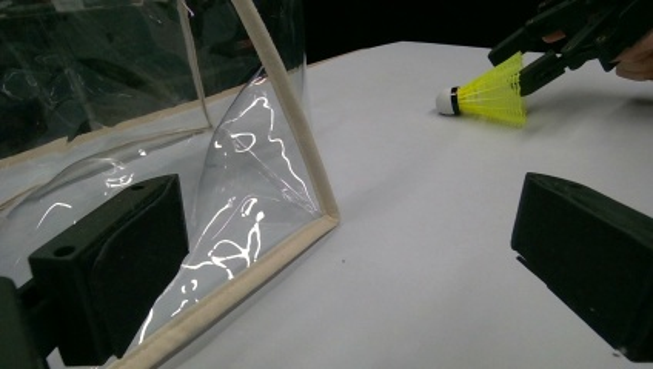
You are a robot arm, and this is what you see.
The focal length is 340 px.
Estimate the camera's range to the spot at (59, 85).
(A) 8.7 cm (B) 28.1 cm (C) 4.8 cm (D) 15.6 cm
B
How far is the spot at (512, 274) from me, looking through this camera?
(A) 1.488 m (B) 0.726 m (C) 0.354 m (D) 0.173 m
D
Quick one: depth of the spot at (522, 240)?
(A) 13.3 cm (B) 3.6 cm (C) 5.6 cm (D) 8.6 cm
D
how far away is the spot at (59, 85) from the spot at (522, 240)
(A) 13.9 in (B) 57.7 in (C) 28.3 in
A
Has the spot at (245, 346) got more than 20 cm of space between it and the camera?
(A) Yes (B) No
B
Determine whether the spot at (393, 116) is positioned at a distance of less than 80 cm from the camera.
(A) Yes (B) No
A
